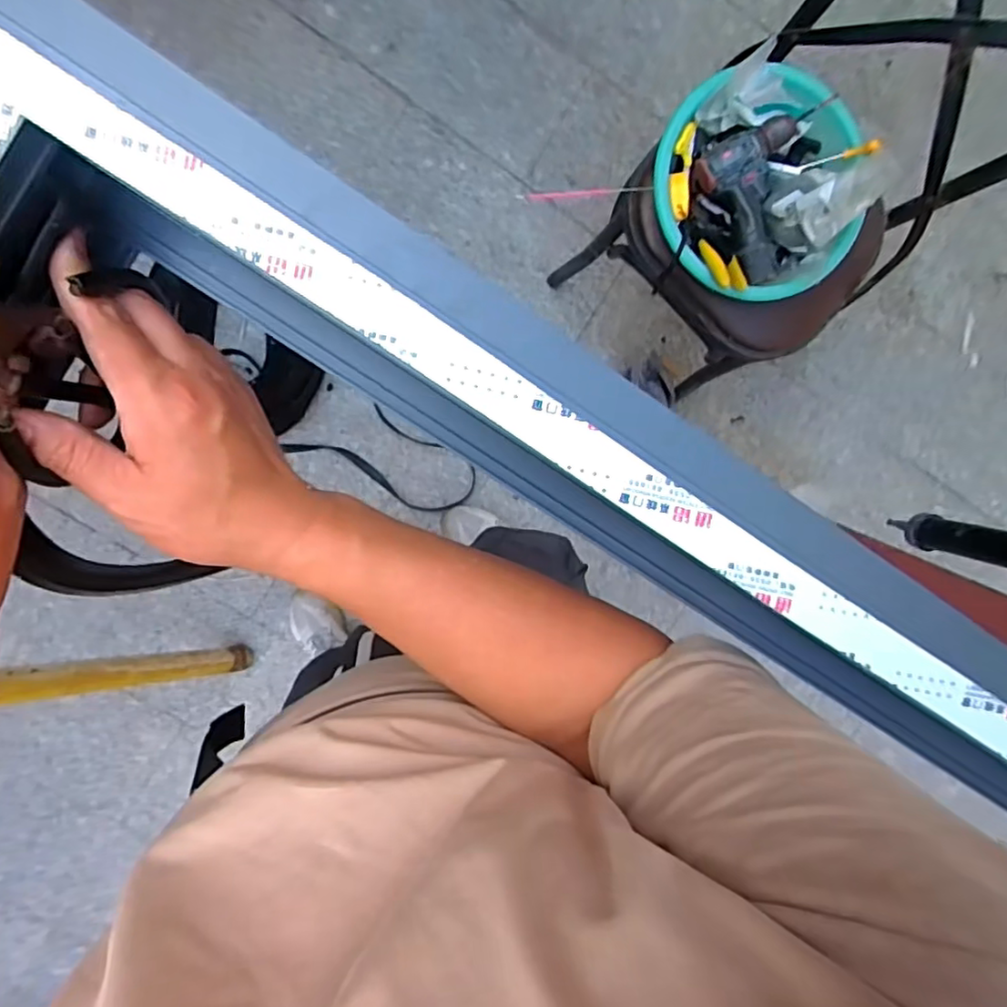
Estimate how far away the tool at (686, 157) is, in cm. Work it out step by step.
Edges: (687, 124), (678, 222)
Actual size parallel to the image plane ≈ 14.6 cm
Size in pixels = sqrt((687 - 678)^2 + (222 - 124)^2) = 98 px
Focal length ≈ 620 px
Depth = focal length * actual size / size in pixels = 620 * 14.6 / 98 = 92.4 cm
